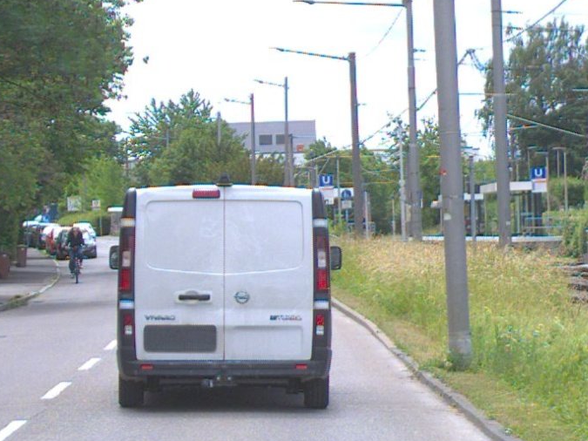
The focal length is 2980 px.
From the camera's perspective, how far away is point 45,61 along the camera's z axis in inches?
2815

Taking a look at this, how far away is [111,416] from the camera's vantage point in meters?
24.7

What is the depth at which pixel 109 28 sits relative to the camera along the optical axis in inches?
2785

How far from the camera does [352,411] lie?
2557 centimetres

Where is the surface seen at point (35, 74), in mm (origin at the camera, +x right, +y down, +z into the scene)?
(-6279, -3509, 72488)

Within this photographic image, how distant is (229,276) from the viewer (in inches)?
971

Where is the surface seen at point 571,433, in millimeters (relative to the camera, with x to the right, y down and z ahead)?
(1967, 1500, 21126)

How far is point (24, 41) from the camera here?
225 ft

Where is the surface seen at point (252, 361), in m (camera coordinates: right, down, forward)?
(-0.34, 1.15, 24.66)

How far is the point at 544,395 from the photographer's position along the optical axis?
82.4 ft

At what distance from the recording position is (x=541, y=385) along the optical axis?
2625cm

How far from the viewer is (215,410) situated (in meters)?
25.6
